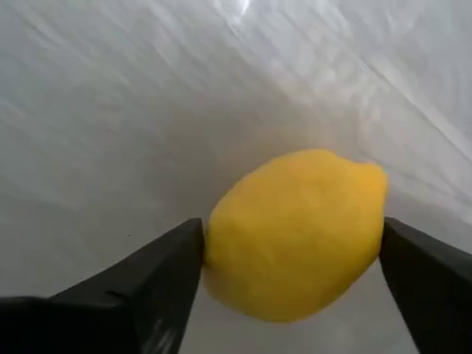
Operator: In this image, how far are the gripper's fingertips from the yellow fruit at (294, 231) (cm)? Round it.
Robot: around 2 centimetres
